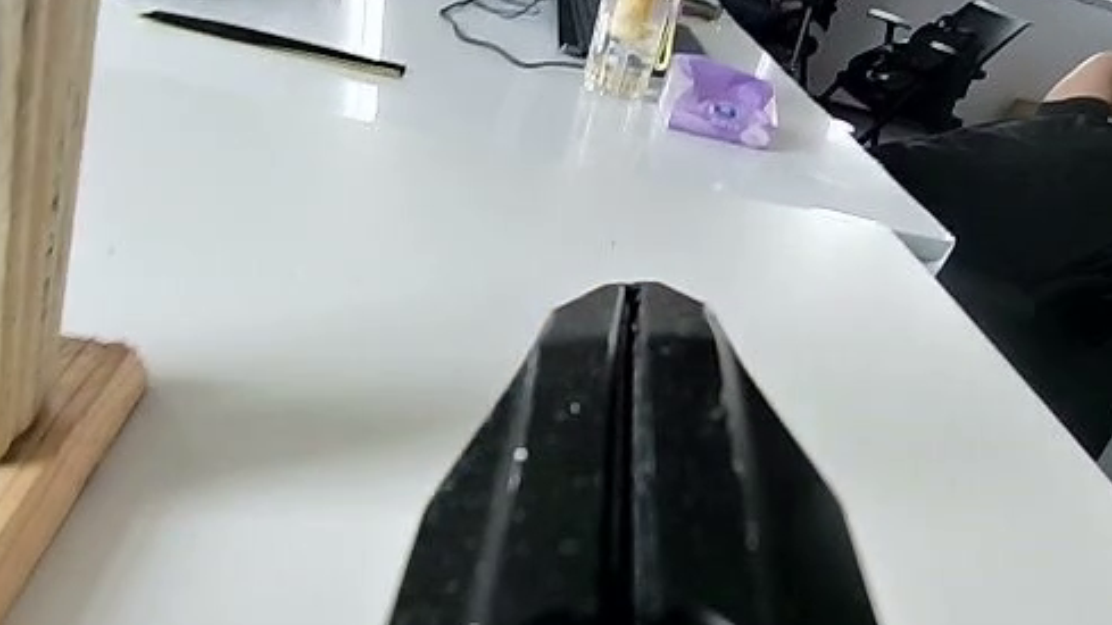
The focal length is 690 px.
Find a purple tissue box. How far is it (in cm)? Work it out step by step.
Location: (712, 98)
Edge pixels: (664, 86), (775, 114)
Apparent span = √((775 − 664)² + (114 − 86)²) = 114 px
Real span ≈ 12.5 cm
Distance from the camera = focal length × real span ÷ apparent span = 690 × 12.5 ÷ 114 = 75.7 cm
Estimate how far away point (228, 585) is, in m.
0.226
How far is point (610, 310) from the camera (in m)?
0.083
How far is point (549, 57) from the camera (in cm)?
83.8
